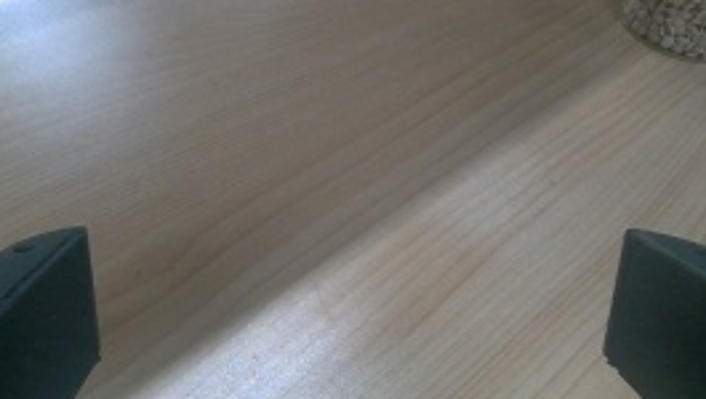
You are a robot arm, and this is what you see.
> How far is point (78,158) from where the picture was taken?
About 8.7 in from the camera.
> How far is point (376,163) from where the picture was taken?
About 9.3 in from the camera.
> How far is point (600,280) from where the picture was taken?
About 8.2 in from the camera.
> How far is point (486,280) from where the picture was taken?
About 8.0 in from the camera.
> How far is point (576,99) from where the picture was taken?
About 10.9 in from the camera.
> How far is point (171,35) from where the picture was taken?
About 11.1 in from the camera.
